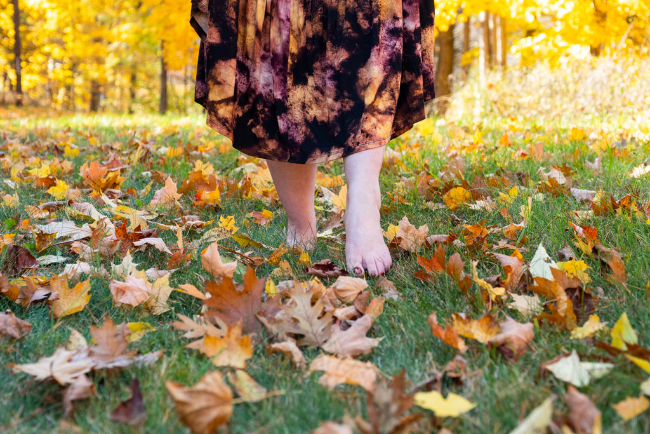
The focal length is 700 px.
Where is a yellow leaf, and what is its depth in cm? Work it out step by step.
Position in the image: (443, 403)
Opposite edges: (414, 398), (472, 408)
Apparent size = √((472 - 414)² + (408 - 398)²) = 59 px
Physical size ≈ 8.0 cm
Depth = focal length · physical size / apparent size = 700 · 8.0 / 59 = 94.9 cm
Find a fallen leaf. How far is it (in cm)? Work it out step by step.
Position in the image: (56, 367)
Opposite edges: (9, 366), (91, 365)
Apparent size = √((91 - 9)² + (366 - 365)²) = 82 px
Physical size ≈ 12.7 cm
Depth = focal length · physical size / apparent size = 700 · 12.7 / 82 = 108.4 cm
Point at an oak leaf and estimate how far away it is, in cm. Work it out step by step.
Position in the image: (351, 339)
Opposite edges: (323, 350), (372, 325)
Apparent size = √((372 - 323)² + (350 - 325)²) = 55 px
Physical size ≈ 9.2 cm
Depth = focal length · physical size / apparent size = 700 · 9.2 / 55 = 117.1 cm
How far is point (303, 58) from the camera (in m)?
1.650
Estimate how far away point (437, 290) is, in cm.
136.6
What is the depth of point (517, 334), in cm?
111.3
